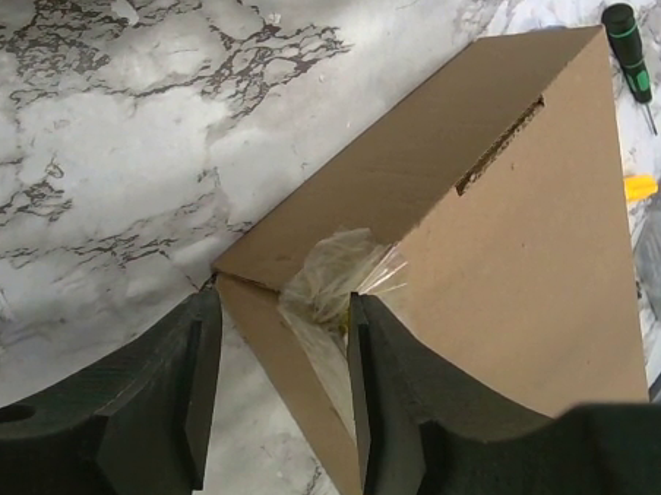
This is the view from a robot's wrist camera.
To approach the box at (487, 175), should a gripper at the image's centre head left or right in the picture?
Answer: right
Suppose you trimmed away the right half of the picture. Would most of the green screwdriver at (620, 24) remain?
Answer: no
